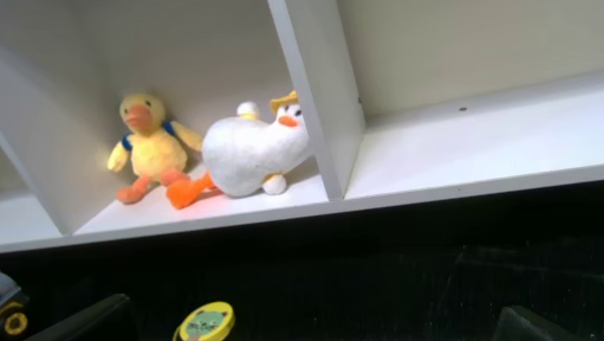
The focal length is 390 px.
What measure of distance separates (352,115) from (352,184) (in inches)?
3.89

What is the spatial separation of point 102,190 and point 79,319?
0.44 metres

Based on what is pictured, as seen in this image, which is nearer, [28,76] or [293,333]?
[293,333]

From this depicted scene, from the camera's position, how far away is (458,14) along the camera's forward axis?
0.41m

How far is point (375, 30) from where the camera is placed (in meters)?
0.44

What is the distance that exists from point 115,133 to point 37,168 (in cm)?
11.2

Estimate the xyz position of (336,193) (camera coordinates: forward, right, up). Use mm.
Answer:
(324, 29, -20)

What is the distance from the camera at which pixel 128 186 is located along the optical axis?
50.8 cm

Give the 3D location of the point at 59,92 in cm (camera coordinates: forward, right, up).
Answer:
(44.8, -27.0, 8.6)

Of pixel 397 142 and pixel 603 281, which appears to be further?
pixel 397 142

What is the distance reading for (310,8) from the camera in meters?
0.32

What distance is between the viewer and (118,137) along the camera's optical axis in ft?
1.68

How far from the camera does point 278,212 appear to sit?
348 mm

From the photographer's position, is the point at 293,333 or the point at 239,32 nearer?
the point at 293,333

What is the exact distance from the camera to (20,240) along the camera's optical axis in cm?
45.4

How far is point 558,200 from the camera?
1.202 ft

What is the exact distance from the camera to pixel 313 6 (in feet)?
1.09

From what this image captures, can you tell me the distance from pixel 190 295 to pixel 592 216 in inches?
15.81

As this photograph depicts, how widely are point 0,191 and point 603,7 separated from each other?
0.92 m

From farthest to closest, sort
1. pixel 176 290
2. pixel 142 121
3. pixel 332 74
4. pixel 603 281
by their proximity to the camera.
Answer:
pixel 142 121
pixel 176 290
pixel 332 74
pixel 603 281

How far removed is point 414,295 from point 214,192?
8.85 inches

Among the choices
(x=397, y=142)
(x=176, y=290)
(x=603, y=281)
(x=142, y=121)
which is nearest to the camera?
(x=603, y=281)

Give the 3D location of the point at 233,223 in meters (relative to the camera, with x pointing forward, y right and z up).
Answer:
(0.364, -0.064, -0.050)
